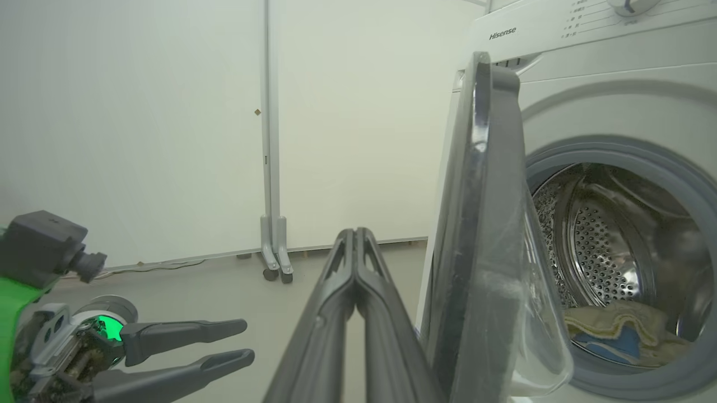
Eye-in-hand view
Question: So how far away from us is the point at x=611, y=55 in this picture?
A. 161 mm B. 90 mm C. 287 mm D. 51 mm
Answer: C

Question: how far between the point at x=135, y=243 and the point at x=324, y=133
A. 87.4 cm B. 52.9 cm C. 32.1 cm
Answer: A

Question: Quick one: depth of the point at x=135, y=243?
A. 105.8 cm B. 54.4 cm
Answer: A

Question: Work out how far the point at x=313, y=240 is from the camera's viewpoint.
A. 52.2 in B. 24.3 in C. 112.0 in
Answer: A

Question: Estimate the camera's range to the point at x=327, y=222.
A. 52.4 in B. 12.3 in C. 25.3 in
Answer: A

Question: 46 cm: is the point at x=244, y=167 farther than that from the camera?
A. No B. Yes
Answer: B

